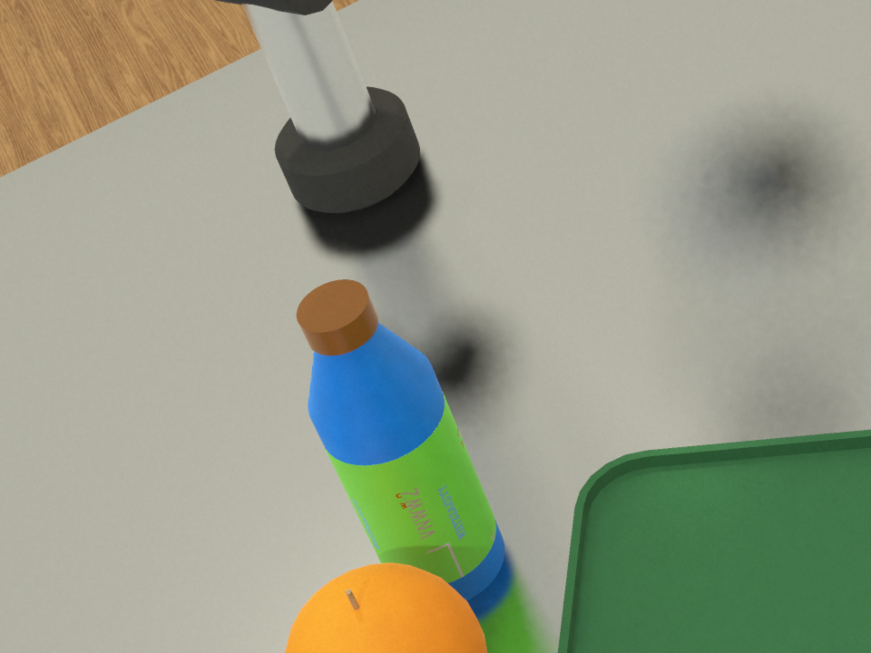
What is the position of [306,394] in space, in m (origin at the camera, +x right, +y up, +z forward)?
(-0.066, -0.034, 0.946)

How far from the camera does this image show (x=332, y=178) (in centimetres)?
102.6

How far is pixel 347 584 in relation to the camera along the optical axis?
741 mm

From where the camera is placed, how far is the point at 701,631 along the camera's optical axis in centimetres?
76.3

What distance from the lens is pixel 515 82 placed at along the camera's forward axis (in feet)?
3.578

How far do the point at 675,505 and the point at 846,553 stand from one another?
81 mm

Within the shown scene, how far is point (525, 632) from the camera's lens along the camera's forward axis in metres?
0.793

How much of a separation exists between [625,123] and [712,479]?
277mm

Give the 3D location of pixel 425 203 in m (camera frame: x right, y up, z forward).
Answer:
(-0.005, 0.068, 1.032)

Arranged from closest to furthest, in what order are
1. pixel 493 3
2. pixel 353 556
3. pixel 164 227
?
1. pixel 353 556
2. pixel 164 227
3. pixel 493 3

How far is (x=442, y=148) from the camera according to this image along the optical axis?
41.93 inches

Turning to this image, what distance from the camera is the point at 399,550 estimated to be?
793 millimetres

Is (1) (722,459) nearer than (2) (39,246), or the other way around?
(1) (722,459)

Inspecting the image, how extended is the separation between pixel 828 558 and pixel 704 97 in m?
0.340

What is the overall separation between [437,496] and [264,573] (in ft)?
0.417

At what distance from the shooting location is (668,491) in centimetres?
82.3

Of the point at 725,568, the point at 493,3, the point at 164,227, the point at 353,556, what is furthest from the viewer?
the point at 493,3

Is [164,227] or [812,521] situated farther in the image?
[164,227]

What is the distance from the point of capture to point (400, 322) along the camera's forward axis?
0.965m

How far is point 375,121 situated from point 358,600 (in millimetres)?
382

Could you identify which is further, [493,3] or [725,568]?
[493,3]

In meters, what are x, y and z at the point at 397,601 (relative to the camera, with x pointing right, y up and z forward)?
(-0.015, -0.108, 0.727)

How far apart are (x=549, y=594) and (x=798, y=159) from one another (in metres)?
0.294
